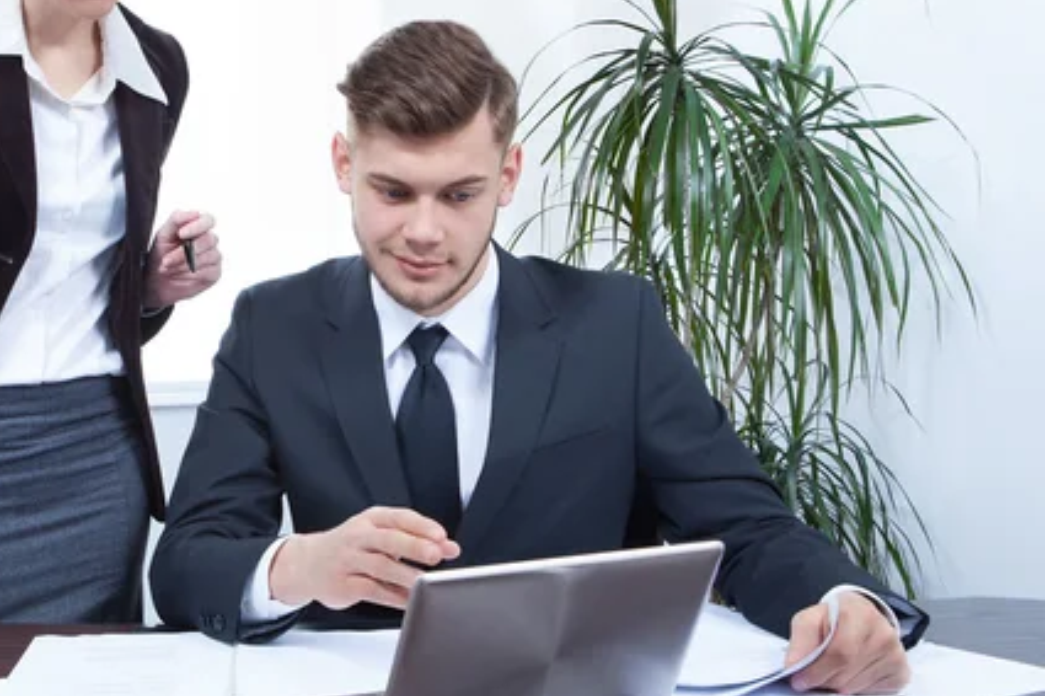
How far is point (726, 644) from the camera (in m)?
1.534
